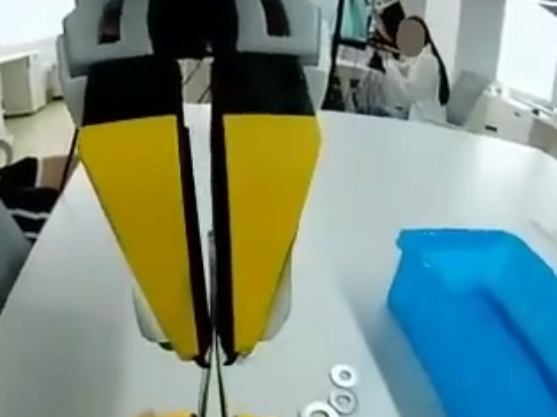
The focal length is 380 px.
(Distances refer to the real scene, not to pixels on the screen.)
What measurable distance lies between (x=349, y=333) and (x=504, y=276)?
0.15 meters

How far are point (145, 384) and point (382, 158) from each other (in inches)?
18.37

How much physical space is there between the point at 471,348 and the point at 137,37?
0.19m

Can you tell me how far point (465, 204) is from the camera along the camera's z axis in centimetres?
43.7

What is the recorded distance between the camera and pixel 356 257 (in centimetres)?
29.5

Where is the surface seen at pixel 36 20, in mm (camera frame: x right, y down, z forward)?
(-2689, -2330, 3308)

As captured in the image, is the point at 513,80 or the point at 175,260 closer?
the point at 175,260

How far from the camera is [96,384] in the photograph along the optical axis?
0.15m

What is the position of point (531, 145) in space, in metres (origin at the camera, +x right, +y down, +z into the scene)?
(2.135, -0.571, 2.583)

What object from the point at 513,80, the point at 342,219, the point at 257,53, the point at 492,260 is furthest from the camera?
the point at 513,80

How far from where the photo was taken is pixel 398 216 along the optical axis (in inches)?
14.60

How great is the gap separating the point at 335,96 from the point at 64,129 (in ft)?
7.36

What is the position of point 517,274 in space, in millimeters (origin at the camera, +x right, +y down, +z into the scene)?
(189, 45, 247)

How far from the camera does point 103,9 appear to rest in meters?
0.09

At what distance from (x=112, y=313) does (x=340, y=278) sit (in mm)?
159

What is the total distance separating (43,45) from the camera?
136.30 inches

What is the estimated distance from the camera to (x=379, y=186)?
434 mm

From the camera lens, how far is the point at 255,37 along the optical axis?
90mm

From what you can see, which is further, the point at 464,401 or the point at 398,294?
the point at 398,294

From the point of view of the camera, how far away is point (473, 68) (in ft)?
12.06

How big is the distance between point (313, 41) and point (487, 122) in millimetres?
3854

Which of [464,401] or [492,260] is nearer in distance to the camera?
[464,401]

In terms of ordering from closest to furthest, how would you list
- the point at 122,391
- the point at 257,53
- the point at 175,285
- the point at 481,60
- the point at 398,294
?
1. the point at 175,285
2. the point at 257,53
3. the point at 122,391
4. the point at 398,294
5. the point at 481,60
